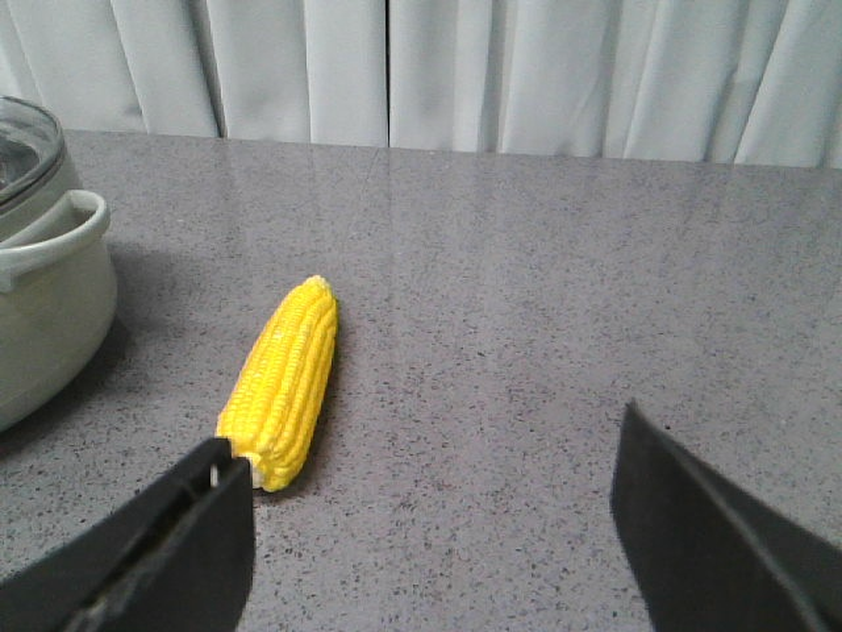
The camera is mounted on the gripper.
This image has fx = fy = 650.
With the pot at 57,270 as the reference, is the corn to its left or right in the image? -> right
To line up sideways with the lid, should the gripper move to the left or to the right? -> left
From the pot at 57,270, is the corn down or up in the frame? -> down
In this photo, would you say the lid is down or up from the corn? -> up
